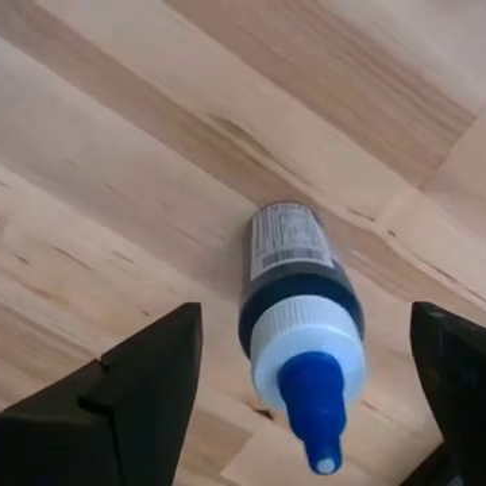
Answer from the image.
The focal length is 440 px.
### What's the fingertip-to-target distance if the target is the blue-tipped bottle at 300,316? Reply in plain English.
From the fingertips, the distance to the blue-tipped bottle at 300,316 comes to 0.4 inches.

